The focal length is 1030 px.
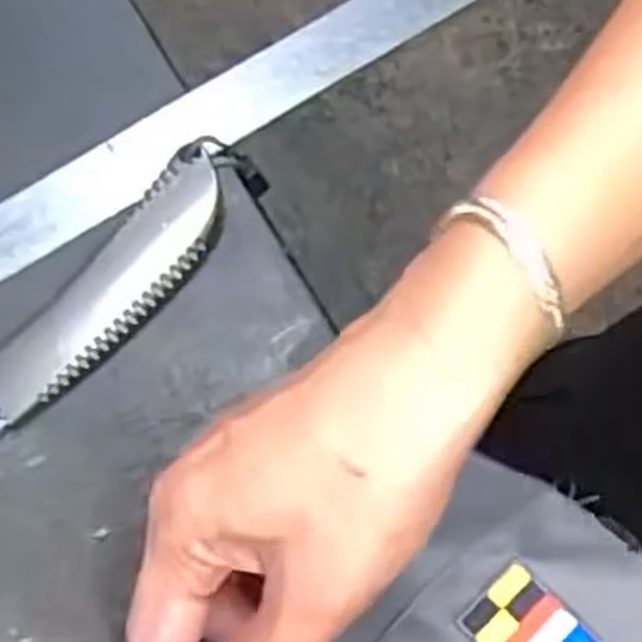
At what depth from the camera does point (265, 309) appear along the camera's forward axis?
1.363ft

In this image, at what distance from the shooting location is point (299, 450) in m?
0.270

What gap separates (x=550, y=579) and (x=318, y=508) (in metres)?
0.138

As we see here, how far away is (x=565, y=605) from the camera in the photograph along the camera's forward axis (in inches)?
14.41

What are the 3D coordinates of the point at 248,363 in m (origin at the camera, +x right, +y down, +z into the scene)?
(-0.029, 0.017, 0.409)

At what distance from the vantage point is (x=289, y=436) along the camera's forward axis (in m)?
0.272

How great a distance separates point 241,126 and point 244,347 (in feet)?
0.324

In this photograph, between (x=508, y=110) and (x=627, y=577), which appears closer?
(x=627, y=577)

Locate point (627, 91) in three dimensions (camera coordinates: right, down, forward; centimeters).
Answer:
(7.9, -5.9, 26.4)

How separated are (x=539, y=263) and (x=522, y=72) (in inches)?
47.60

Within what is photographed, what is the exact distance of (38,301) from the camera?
414 mm

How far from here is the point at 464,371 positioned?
0.264m

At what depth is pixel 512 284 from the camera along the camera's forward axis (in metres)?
0.267

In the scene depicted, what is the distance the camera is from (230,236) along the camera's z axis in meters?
0.423

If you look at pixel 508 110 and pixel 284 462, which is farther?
pixel 508 110

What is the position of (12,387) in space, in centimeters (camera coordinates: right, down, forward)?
(-11.9, 2.6, 40.0)

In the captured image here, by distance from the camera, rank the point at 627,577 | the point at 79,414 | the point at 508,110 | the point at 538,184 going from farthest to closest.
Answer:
1. the point at 508,110
2. the point at 79,414
3. the point at 627,577
4. the point at 538,184

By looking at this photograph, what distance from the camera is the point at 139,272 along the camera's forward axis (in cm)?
40.7

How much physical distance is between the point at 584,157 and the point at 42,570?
253 millimetres

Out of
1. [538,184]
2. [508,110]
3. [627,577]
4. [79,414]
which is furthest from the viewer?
[508,110]

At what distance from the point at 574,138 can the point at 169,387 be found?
8.02 inches

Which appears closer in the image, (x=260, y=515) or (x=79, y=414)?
(x=260, y=515)
